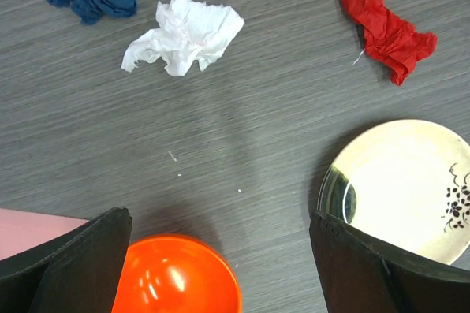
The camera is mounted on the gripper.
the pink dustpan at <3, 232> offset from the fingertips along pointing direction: 5.9 centimeters
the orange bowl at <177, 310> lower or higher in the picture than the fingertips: lower
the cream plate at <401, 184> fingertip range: 21.0 centimeters
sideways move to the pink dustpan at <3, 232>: left 19.9 centimeters
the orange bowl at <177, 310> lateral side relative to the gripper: left
